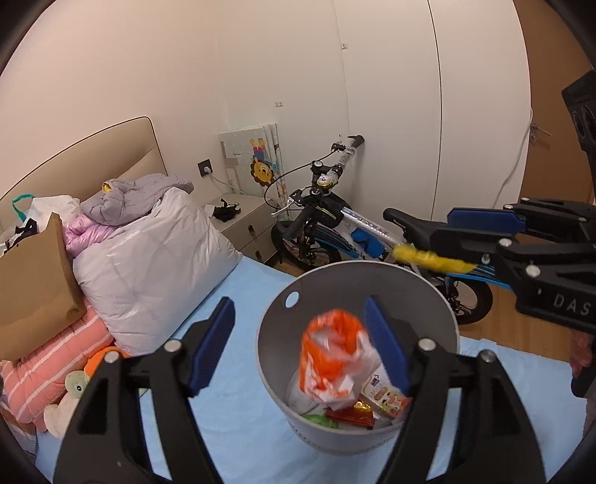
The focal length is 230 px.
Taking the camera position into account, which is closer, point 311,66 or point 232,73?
point 311,66

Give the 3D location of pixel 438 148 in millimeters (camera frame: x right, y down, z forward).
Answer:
(555, -373, 734)

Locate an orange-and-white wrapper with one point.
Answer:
[337,357]

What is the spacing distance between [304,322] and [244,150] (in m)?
1.14

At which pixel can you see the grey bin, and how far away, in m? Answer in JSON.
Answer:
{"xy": [357, 271], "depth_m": 0.309}

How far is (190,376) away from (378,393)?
413 millimetres

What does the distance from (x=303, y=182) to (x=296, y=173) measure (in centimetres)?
6.3

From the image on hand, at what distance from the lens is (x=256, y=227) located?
1.22m

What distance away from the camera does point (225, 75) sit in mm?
1063

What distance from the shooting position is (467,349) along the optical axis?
0.40 meters

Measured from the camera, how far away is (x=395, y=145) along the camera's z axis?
0.83 meters

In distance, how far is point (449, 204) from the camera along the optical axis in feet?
2.72

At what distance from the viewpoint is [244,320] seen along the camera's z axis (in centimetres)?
58.4

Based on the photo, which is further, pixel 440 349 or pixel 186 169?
pixel 186 169

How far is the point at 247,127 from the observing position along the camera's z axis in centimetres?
113.5

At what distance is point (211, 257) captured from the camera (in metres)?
0.65

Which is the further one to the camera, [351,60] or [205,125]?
[205,125]

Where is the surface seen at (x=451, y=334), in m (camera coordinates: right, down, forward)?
(0.169, 0.103, 0.199)

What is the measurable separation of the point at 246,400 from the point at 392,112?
104.9 cm
